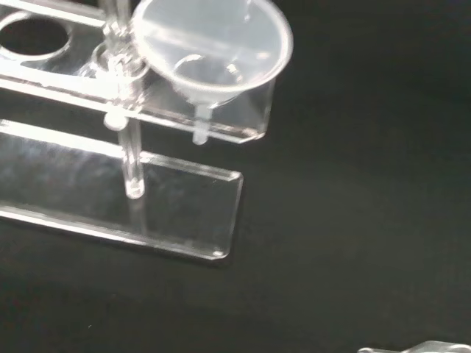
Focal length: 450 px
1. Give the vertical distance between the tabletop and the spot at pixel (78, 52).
Its height is 17.5 cm.
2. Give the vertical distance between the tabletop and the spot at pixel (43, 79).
Its height is 17.5 cm.
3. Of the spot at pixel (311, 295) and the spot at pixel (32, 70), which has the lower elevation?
The spot at pixel (311, 295) is lower.
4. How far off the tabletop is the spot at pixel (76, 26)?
Its height is 17.6 cm.
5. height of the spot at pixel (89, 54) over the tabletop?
Its height is 17.5 cm.
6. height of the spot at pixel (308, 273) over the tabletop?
Its height is 0.0 cm.
